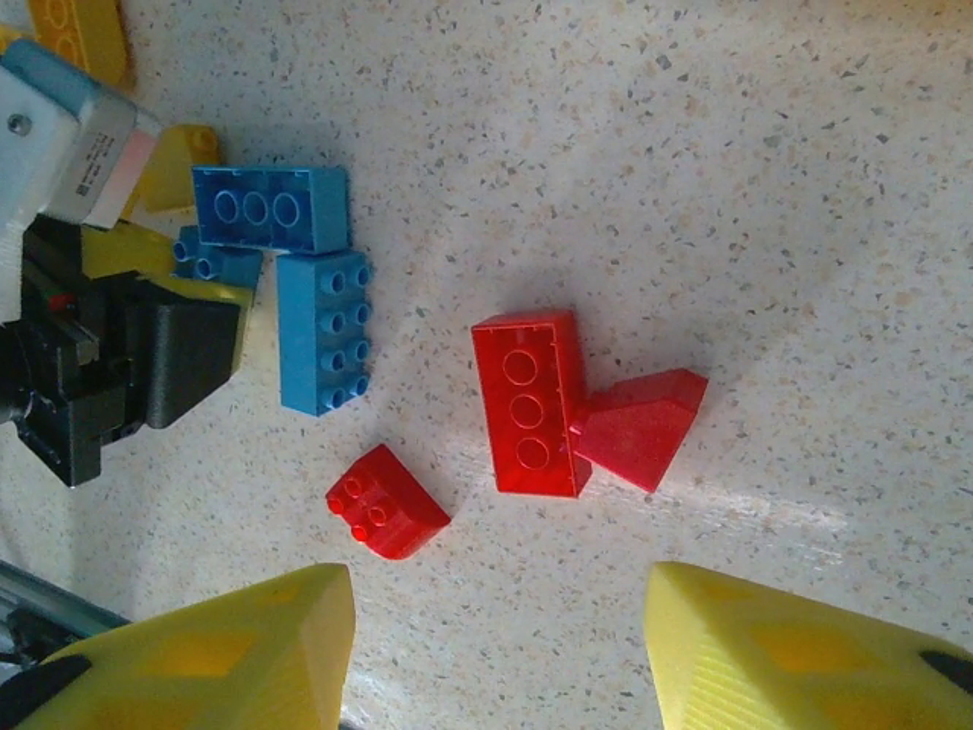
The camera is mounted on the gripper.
Prompt: In a pixel editor, which arrow, right or left, would you hold to drag a marker placed on the long red brick at (528, 403) over to the small blue brick at (218, 262)?
Response: Left.

Prompt: If the small blue brick at (218, 262) and the long red brick at (528, 403) swapped places, which way would the small blue brick at (218, 262) have to move across the image, left or right?
Response: Right.

